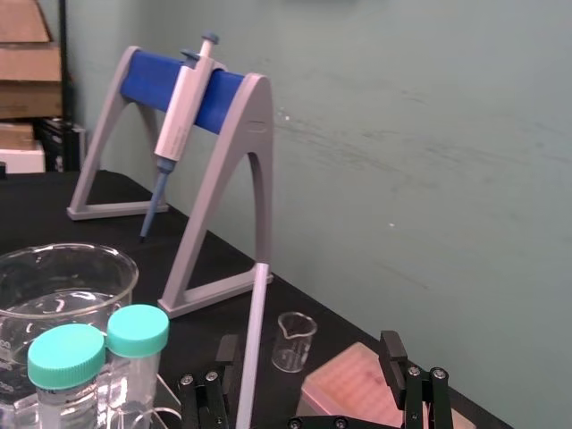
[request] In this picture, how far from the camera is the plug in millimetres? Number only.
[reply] plug not visible
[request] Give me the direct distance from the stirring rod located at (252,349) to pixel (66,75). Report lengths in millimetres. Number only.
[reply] 1128
